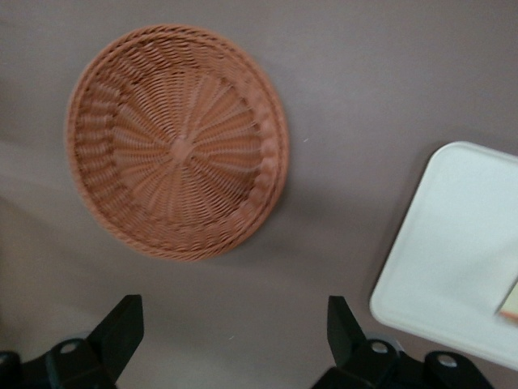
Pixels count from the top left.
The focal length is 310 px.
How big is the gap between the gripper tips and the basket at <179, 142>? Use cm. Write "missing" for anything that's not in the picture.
31.5 cm
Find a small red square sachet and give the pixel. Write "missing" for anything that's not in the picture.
missing
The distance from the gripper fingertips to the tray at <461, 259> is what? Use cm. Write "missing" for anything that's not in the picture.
38.1 cm
